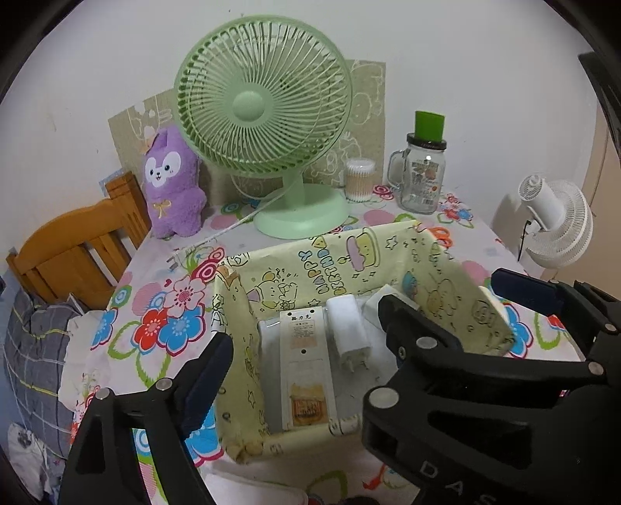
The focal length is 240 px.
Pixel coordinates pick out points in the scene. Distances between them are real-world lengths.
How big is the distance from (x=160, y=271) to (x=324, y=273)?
29.5 cm

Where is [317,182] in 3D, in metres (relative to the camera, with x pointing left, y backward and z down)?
(-0.011, -0.505, -0.197)

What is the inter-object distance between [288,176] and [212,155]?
0.141 m

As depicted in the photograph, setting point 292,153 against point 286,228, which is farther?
point 286,228

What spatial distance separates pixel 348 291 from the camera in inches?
9.79

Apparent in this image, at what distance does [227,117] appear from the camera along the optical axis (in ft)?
0.686

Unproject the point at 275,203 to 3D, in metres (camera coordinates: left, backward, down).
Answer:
(0.067, -0.415, -0.123)

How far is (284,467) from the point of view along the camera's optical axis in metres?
0.153

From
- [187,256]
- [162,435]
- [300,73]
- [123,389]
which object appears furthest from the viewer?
[187,256]

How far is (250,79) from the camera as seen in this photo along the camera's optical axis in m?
0.177

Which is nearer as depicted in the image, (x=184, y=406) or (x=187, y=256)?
(x=184, y=406)

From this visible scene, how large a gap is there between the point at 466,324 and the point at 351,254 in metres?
0.123

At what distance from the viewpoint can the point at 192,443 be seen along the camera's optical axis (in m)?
0.164

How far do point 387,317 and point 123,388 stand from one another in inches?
12.18

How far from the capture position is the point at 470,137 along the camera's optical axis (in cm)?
43.7

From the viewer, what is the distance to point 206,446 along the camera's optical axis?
6.44 inches

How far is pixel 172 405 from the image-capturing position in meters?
0.064

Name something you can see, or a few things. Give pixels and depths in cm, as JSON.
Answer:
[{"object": "purple plush", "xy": [171, 187], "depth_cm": 35.8}, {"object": "yellow cartoon-print box", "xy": [334, 264], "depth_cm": 22.5}, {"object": "white plug charger", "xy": [349, 330], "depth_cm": 19.7}, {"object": "green desk fan", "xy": [268, 117], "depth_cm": 21.1}]
